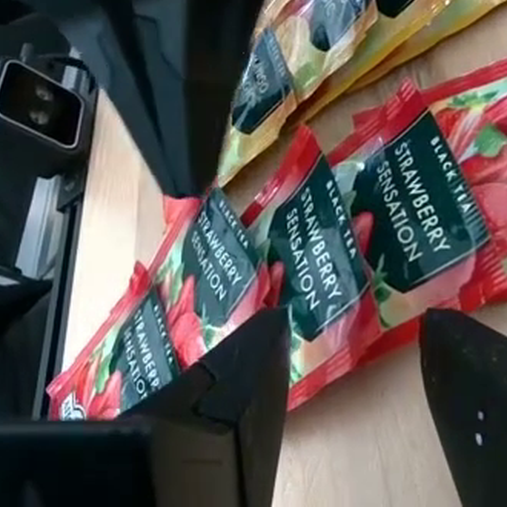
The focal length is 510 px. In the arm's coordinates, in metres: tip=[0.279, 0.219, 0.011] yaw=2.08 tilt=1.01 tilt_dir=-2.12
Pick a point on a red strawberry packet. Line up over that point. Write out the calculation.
Red strawberry packet: pixel (295, 217)
Where the gripper would land: (369, 323)
Offset right in the image ≈ -0.022 m
Offset up in the image ≈ 0.035 m
Image right, in the arm's axes = (cos(yaw), sin(yaw)) = (cos(2.08), sin(2.08)) = (-0.487, 0.873)
Image up, in the arm's axes = (-sin(yaw), cos(yaw)) = (-0.873, -0.487)
Move = offset right × image right + offset up × image up = -0.022 × (-0.487, 0.873) + 0.035 × (-0.873, -0.487) = (-0.020, -0.036) m
Target = tip + move = (0.279, 0.219) + (-0.020, -0.036) = (0.259, 0.183) m
Length of the move = √((-0.020)² + (-0.036)²) = 0.041 m
Lined up already (within 0.02 m)? 0.041 ≥ 0.02, so no
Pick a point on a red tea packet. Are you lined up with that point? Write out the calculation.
Red tea packet: pixel (125, 366)
Where the gripper would land: (369, 323)
Offset right in the image ≈ -0.101 m
Offset up in the image ≈ 0.005 m (measured in the arm's xy plane; from this camera angle, the point appears below the landing spot)
Image right, in the arm's axes = (cos(yaw), sin(yaw)) = (cos(2.08), sin(2.08)) = (-0.487, 0.873)
Image up, in the arm's axes = (-sin(yaw), cos(yaw)) = (-0.873, -0.487)
Move = offset right × image right + offset up × image up = -0.101 × (-0.487, 0.873) + 0.005 × (-0.873, -0.487) = (0.045, -0.091) m
Target = tip + move = (0.279, 0.219) + (0.045, -0.091) = (0.324, 0.128) m
Length of the move = √(0.045² + (-0.091)²) = 0.102 m
Lined up (within 0.02 m)? 0.102 ≥ 0.02, so no
